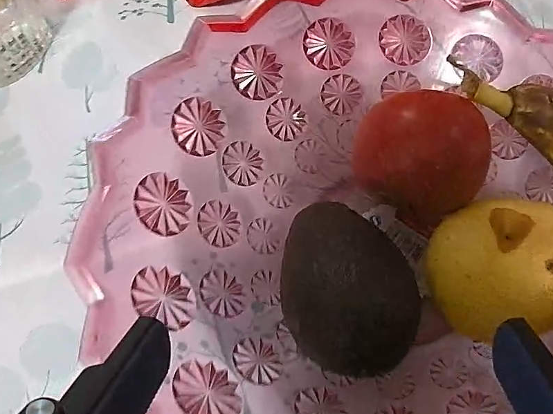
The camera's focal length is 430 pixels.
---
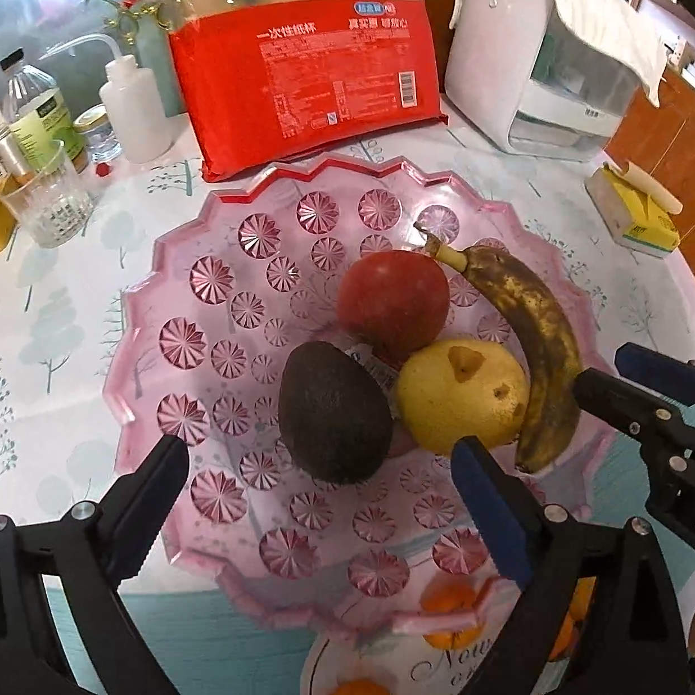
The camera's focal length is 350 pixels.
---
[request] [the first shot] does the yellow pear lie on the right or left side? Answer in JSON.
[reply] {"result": "right"}
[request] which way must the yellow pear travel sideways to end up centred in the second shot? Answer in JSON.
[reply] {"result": "left"}
